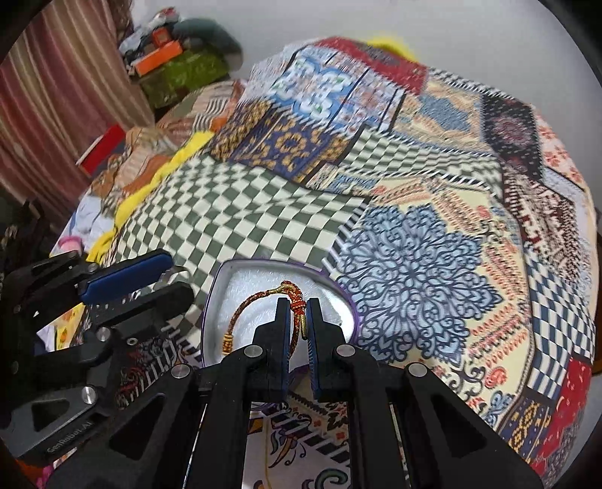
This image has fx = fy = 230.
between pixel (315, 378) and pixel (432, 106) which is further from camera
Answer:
Pixel (432, 106)
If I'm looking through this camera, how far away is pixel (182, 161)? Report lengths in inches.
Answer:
About 14.9 in
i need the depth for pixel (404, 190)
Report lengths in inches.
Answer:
About 7.6 in
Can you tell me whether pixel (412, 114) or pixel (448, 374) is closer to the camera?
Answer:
Pixel (448, 374)
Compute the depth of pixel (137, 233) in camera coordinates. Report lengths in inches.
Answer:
About 8.9 in
